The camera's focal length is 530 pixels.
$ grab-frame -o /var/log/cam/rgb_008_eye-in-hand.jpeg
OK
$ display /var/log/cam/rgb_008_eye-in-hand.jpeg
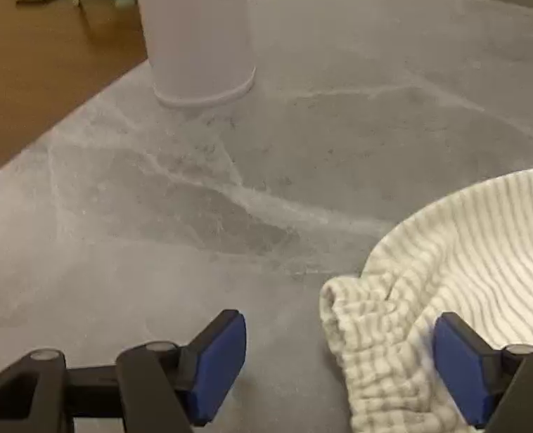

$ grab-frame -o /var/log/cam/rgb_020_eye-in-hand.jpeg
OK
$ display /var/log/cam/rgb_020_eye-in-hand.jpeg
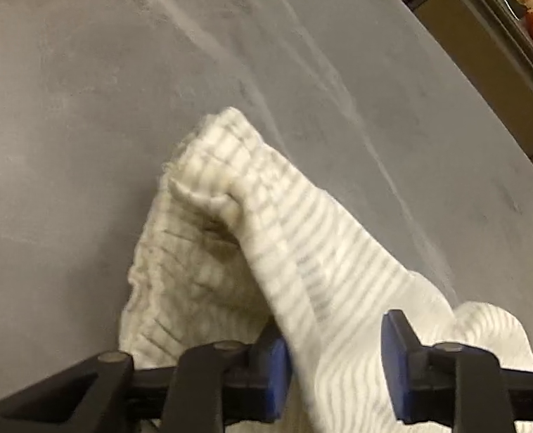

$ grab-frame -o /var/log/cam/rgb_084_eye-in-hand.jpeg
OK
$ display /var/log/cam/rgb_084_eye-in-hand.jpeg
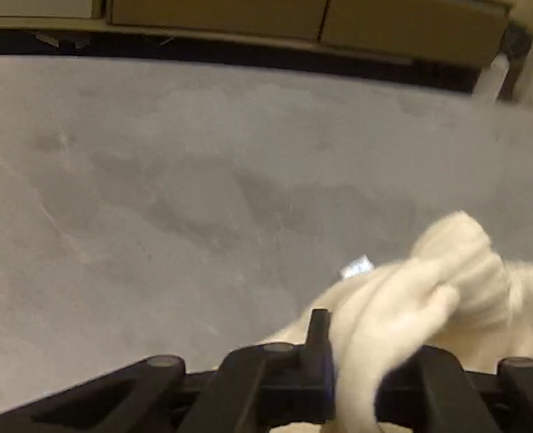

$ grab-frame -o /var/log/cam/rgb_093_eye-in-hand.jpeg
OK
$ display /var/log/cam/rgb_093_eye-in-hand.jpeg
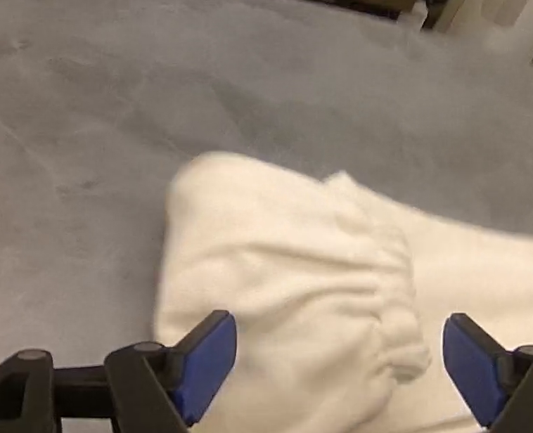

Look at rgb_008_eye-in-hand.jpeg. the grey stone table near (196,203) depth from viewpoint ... 241 millimetres
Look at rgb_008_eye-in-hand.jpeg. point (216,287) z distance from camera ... 201 millimetres
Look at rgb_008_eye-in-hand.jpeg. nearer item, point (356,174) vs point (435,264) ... point (435,264)
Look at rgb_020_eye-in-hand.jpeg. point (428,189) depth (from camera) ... 315 millimetres
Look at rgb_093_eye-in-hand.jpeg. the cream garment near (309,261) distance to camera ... 185 millimetres
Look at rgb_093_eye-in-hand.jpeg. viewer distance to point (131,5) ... 368 millimetres
